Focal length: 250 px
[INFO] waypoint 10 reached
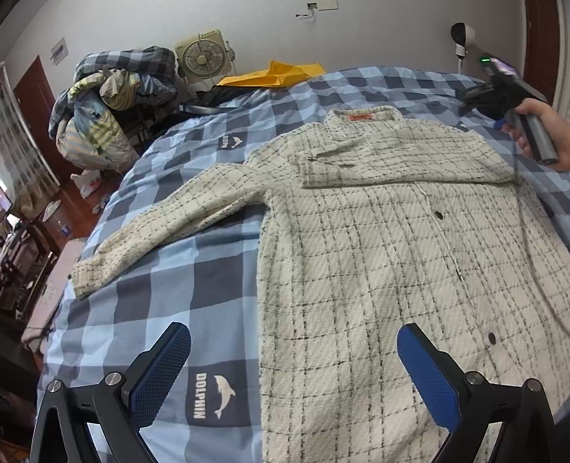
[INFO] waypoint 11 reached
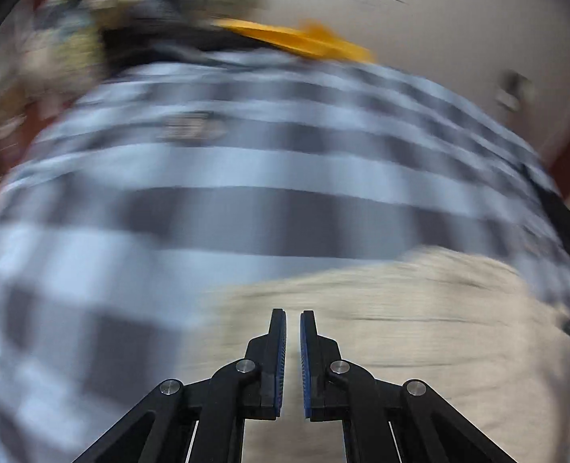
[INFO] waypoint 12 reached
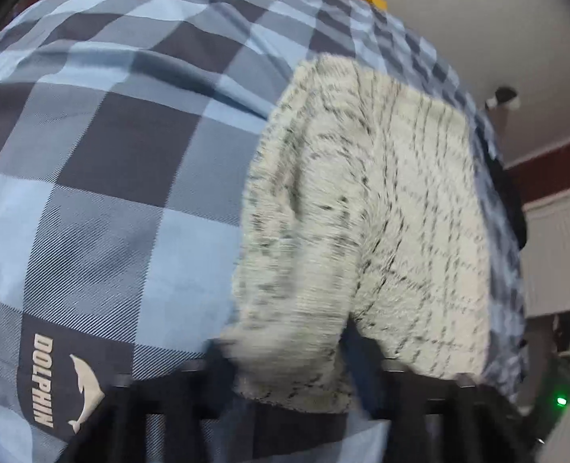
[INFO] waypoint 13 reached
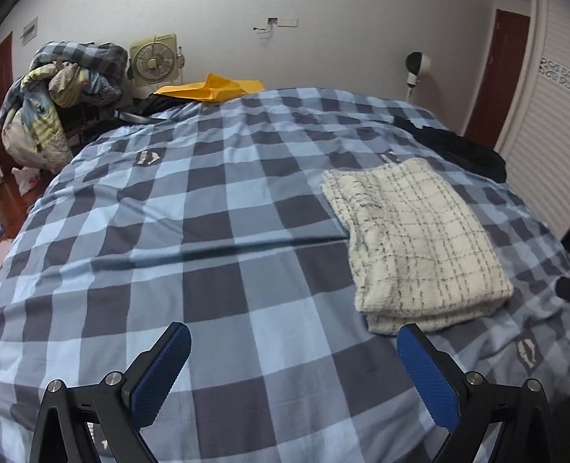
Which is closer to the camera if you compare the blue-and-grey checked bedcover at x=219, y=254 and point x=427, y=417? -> Point x=427, y=417.
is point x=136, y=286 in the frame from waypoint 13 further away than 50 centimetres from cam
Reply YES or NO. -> NO.
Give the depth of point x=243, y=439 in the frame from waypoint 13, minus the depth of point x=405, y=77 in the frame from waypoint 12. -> -22.8 centimetres.
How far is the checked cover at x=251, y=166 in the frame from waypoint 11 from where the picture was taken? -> 28.9 centimetres.
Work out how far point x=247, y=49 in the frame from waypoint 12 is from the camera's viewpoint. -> 19.9 centimetres.
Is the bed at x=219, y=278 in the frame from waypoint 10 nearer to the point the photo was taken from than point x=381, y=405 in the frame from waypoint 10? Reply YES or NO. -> NO.
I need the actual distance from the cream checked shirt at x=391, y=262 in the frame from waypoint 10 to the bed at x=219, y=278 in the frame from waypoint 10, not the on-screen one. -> 22.6 centimetres.
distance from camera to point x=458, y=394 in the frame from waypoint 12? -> 5.1 centimetres.
